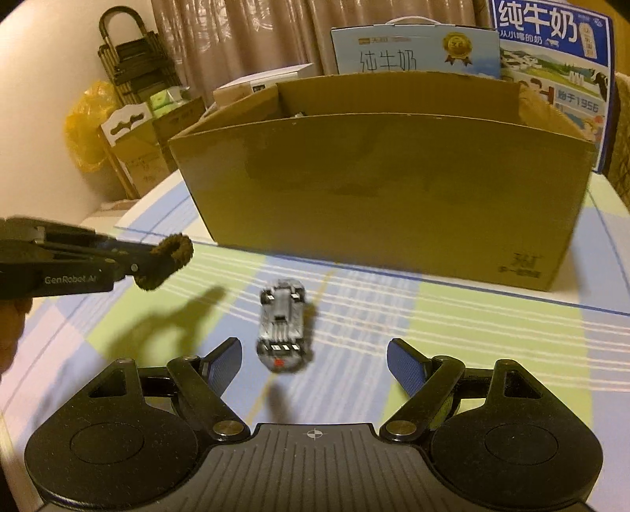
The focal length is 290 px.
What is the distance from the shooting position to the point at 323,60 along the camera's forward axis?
3.732 feet

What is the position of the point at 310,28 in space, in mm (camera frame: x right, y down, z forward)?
(-18, -1148, 1034)

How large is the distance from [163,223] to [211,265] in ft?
0.53

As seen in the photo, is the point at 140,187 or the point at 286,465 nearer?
the point at 286,465

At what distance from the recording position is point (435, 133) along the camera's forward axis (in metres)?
0.15

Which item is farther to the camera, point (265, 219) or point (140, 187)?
point (140, 187)

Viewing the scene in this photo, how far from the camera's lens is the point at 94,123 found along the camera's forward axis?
1.01 metres

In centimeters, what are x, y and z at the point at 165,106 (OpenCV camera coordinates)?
(-73.6, -81.9, 115.2)

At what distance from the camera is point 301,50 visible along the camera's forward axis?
45.01 inches

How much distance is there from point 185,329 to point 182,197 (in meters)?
0.29

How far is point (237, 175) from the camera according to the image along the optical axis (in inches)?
9.08

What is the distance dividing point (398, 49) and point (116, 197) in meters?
1.58

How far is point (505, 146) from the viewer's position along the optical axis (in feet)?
0.43

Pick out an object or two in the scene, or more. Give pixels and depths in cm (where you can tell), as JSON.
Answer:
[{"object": "small toy car", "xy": [284, 325]}, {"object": "open cardboard box", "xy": [378, 189], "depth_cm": 19.1}]

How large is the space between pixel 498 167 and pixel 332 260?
160mm

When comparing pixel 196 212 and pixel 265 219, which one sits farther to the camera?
pixel 196 212

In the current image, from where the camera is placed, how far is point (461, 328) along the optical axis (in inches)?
7.40

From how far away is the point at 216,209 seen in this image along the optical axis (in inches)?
10.78
